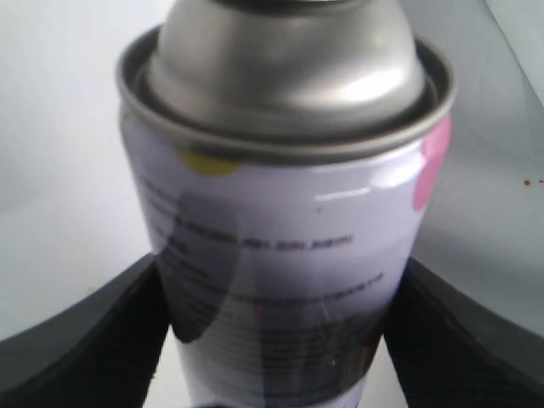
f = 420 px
Estimate the real-world distance between the surface at x=538, y=14 and the surface at x=99, y=202. In centimetres, please.

65.1 cm

Identify whichever of the surface at x=60, y=14 and the surface at x=467, y=184 lies farther from the camera.

The surface at x=467, y=184

Depth to the surface at x=538, y=14, please. In centimetres, please.

59.1 cm

Please determine how far apart the surface at x=506, y=290 and the surface at x=60, y=14 are. In centimetres, please.

91.0 cm

which one closer to camera, the surface at x=99, y=202 or the surface at x=506, y=290?

The surface at x=99, y=202

Quick one: depth of the surface at x=97, y=235? In centimetres, please.

20.0 cm

depth from camera for the surface at x=133, y=207
In centimetres, please.

21.6 cm

